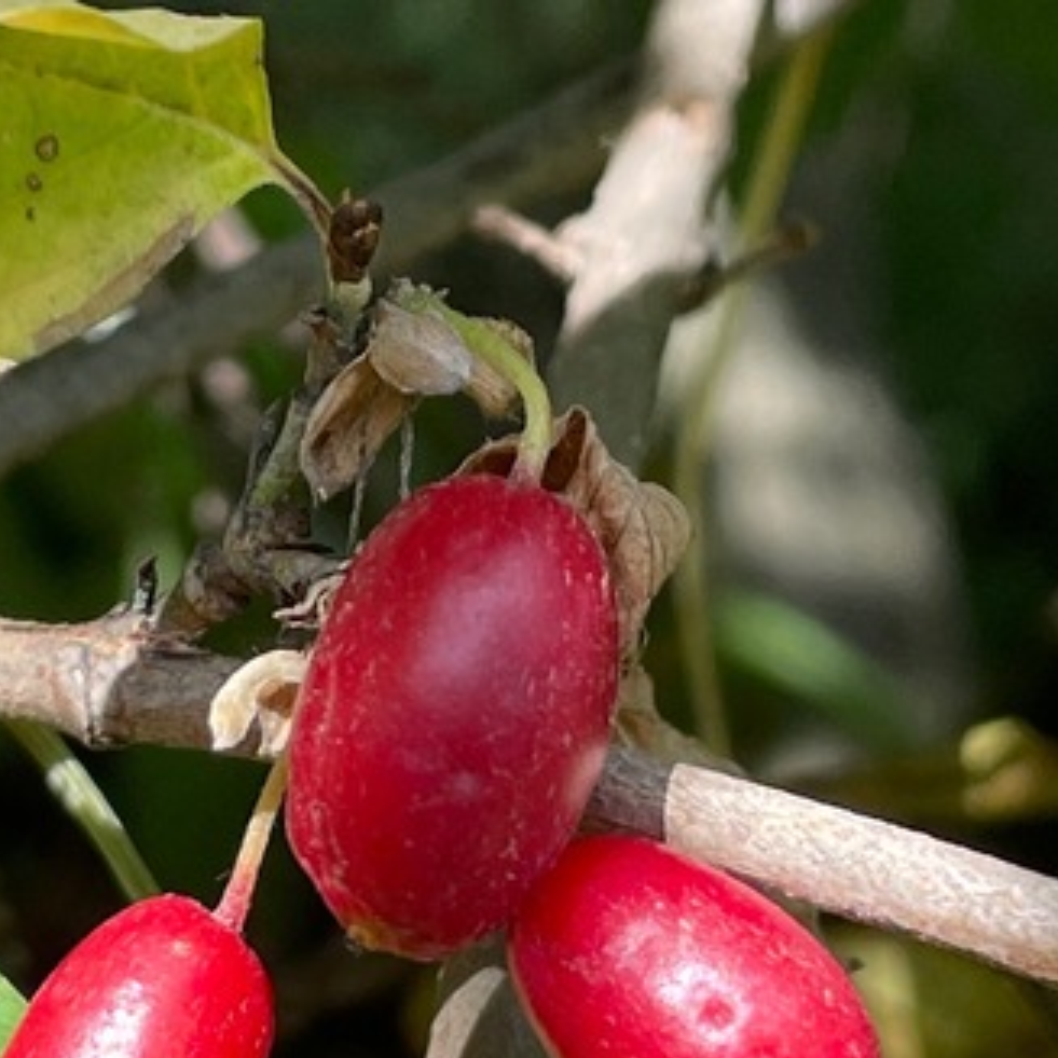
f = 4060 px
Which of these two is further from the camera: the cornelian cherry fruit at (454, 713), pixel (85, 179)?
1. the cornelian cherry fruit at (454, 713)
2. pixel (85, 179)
2.

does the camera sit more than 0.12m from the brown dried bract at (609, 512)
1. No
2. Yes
2.

